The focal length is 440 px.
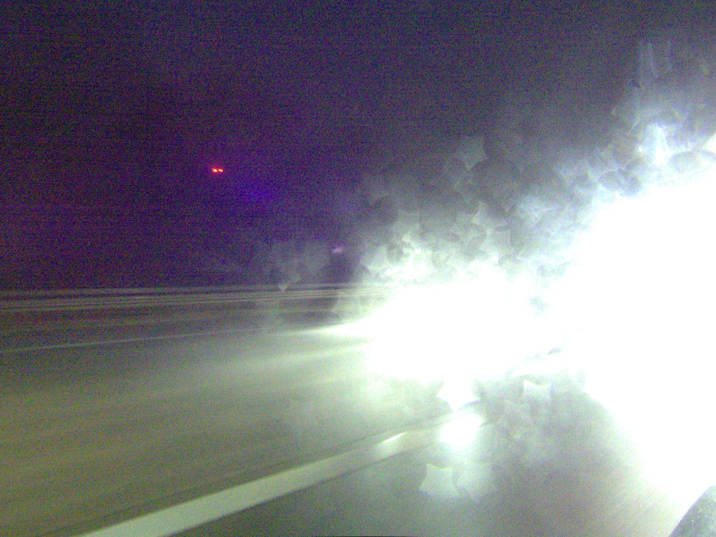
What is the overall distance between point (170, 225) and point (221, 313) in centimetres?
674

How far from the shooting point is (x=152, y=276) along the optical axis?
1753 centimetres

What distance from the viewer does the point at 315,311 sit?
50.1 feet

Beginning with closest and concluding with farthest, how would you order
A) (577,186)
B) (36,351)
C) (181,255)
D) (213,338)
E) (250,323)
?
1. (36,351)
2. (213,338)
3. (250,323)
4. (181,255)
5. (577,186)

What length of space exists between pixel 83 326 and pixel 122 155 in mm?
11921

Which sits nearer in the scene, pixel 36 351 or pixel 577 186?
pixel 36 351

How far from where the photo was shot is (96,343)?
8721 mm

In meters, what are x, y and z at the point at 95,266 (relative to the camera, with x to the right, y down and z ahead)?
(-10.05, -0.07, 17.29)

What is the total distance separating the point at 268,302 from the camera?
17.2 m

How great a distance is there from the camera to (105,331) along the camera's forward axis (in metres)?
10.1

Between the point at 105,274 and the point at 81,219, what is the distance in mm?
2318

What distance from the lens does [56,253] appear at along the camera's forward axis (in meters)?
17.0

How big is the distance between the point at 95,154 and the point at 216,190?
6.18m

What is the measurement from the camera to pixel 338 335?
9.71m

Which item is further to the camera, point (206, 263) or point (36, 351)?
point (206, 263)

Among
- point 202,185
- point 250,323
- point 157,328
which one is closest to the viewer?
point 157,328

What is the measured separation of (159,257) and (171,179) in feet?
19.2

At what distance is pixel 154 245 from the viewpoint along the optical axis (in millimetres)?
18179

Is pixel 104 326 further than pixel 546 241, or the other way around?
pixel 546 241

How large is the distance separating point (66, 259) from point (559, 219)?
35414 mm

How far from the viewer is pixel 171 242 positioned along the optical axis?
18.4 metres

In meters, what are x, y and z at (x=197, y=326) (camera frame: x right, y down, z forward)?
(-4.03, 1.39, 11.26)

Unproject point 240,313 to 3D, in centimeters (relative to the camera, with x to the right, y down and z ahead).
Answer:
(-365, 135, 1399)
